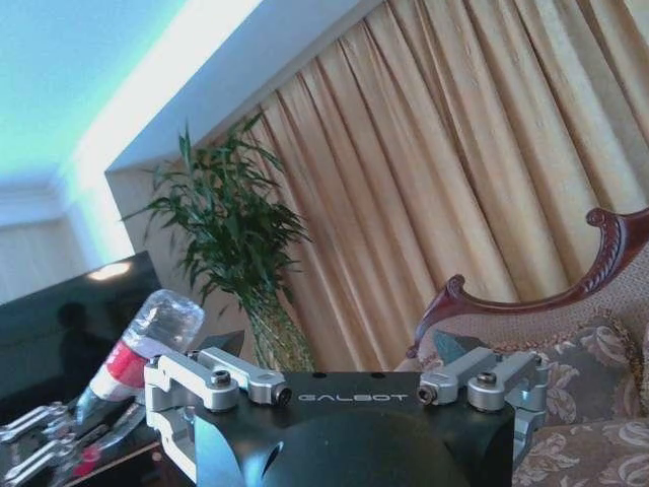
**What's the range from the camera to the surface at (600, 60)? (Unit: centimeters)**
168.9 cm

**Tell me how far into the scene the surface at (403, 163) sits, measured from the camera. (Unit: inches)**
89.8 in

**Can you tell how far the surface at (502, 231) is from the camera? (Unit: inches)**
80.8 in

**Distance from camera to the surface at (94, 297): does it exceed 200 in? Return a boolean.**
false

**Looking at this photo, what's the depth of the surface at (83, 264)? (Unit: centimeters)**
305.5 cm

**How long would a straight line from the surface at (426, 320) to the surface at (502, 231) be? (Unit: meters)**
0.683 m

